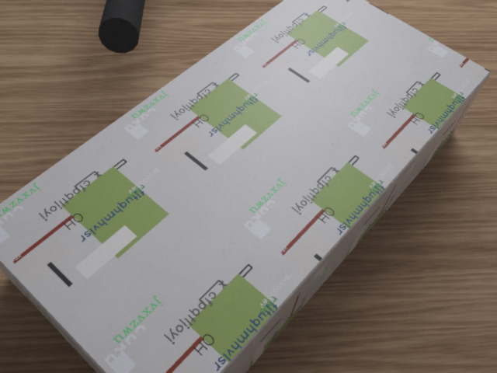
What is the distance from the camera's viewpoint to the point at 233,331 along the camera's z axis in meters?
0.210

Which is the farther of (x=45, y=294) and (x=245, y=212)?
(x=245, y=212)

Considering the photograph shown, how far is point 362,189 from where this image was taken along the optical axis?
25.1 cm

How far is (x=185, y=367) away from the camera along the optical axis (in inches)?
7.93

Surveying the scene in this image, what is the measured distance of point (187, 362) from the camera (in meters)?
0.203

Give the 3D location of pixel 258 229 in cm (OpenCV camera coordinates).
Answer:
(0.5, 1.9, 23.6)

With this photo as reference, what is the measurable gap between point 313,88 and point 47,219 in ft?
0.495

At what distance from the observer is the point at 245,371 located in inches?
9.84

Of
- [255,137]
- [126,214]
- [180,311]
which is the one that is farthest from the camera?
[255,137]

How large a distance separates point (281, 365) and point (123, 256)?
9.8 cm

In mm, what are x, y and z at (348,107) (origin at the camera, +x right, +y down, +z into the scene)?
(53, -42, 279)

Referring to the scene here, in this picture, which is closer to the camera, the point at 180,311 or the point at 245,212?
the point at 180,311

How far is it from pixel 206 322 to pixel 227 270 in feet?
0.080

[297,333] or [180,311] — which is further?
[297,333]

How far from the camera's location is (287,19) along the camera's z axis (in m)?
0.314

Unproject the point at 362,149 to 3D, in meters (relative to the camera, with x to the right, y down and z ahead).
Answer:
(0.057, -0.019, 0.264)

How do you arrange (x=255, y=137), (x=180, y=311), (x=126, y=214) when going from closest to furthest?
1. (x=180, y=311)
2. (x=126, y=214)
3. (x=255, y=137)

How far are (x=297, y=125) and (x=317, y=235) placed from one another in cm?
6.4

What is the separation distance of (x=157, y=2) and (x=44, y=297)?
26.5cm

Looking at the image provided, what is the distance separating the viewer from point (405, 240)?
0.301 meters

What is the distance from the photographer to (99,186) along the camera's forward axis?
0.243 metres

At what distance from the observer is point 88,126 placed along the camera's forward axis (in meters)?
0.333
